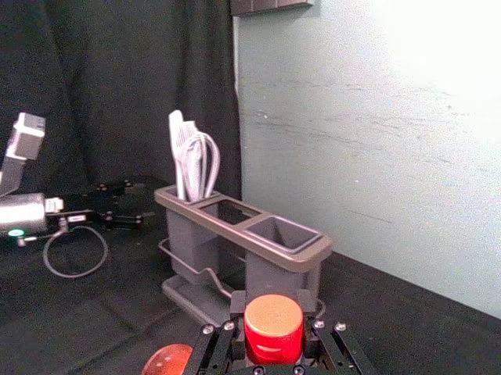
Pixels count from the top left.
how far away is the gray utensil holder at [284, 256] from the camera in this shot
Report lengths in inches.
10.5

